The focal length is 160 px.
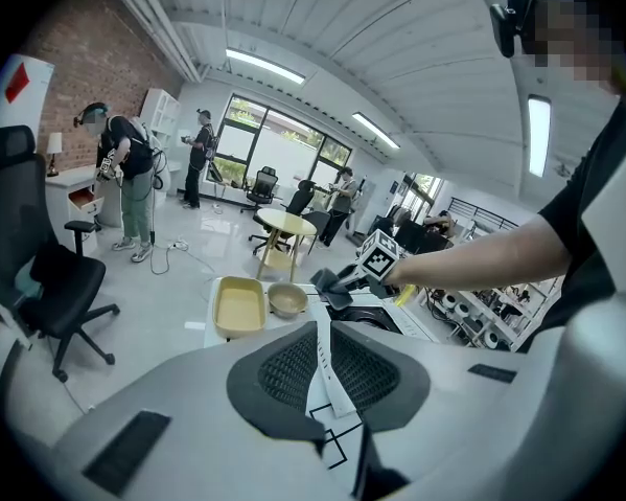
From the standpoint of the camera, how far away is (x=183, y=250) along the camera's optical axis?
162.0 cm

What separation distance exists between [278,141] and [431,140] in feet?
12.12

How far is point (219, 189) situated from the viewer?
3.54m

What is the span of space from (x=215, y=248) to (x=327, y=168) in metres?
3.95

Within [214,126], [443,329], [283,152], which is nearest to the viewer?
[443,329]

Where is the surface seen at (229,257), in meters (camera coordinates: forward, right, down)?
(1.908, -1.070, 0.097)

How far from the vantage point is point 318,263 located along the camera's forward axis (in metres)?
2.75

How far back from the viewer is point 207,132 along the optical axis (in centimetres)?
211.1

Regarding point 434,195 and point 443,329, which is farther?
point 434,195

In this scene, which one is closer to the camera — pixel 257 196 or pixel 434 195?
pixel 257 196

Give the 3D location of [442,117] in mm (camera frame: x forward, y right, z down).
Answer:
(1555, 2021, -2105)

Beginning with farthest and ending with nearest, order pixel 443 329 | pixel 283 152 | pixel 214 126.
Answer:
pixel 283 152 → pixel 214 126 → pixel 443 329

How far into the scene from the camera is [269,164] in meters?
3.91

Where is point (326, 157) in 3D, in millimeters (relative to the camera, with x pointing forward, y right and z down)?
(4306, 384, -2800)

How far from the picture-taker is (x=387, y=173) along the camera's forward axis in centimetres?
478.4

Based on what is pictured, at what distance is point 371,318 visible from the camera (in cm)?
40.9

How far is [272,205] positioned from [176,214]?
7.133ft

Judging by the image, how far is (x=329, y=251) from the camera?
3427 millimetres

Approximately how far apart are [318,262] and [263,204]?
6.469ft

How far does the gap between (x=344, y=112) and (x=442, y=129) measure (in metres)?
2.22

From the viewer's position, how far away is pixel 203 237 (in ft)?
6.65

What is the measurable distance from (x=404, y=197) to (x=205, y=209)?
596.4 cm

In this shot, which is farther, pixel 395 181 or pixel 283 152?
pixel 395 181
